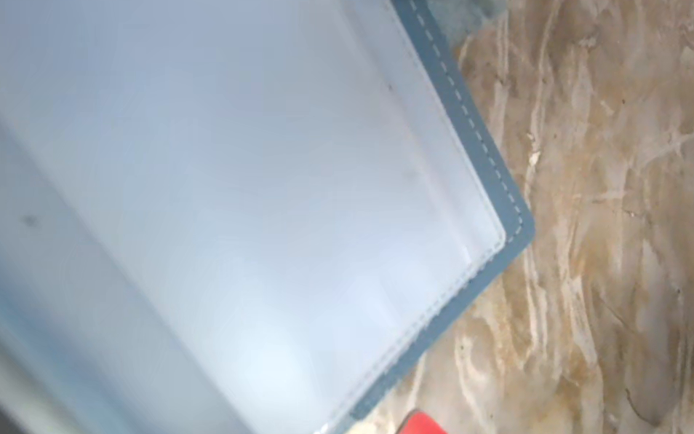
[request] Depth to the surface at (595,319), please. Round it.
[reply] 12 cm.
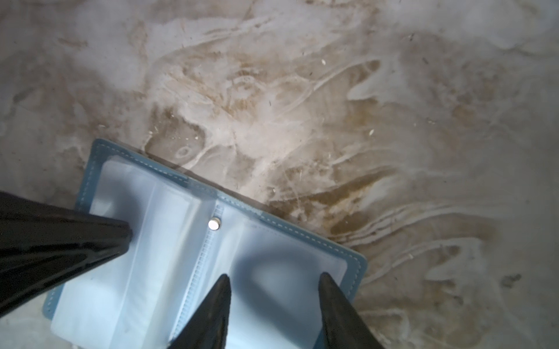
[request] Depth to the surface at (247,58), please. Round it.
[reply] 10 cm.
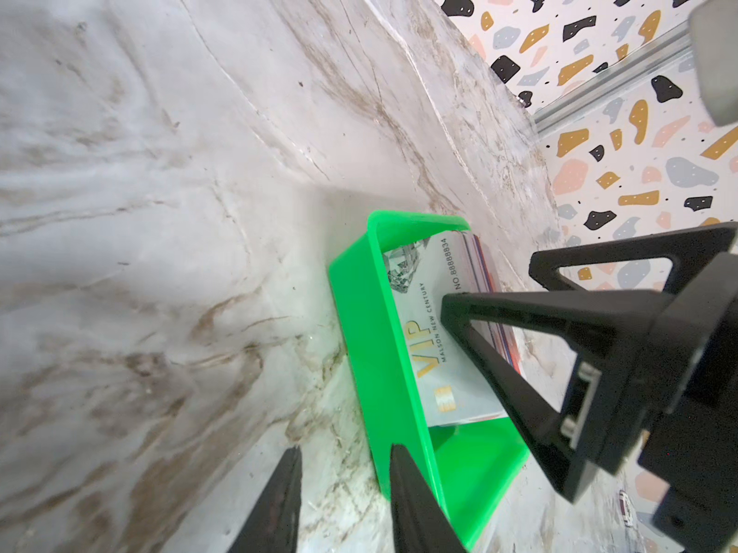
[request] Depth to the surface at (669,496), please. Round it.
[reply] 10 cm.
